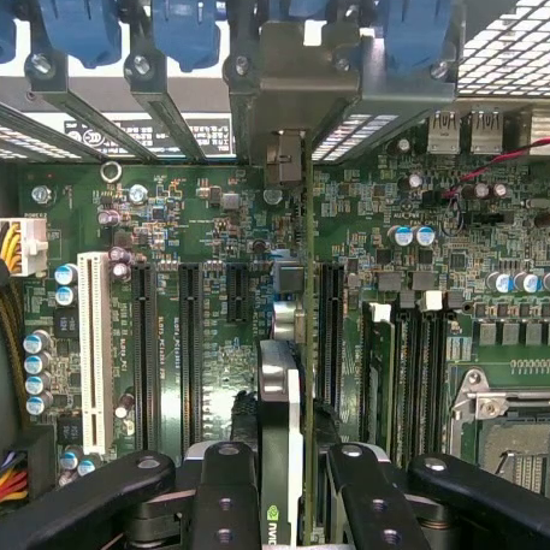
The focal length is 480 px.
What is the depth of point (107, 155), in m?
0.194
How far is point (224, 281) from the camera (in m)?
0.210
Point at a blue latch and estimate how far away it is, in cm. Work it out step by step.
Pixel: (77, 13)
Opposite edges: (45, 25), (115, 9)
Span in the image = √((115 - 45)² + (25 - 9)²) = 72 px
Actual span ≈ 1.3 cm
Distance = focal length × actual span / span in the image = 480 × 1.3 / 72 = 8.7 cm
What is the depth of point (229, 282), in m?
0.207
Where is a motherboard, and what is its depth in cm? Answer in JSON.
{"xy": [199, 212], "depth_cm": 20.7}
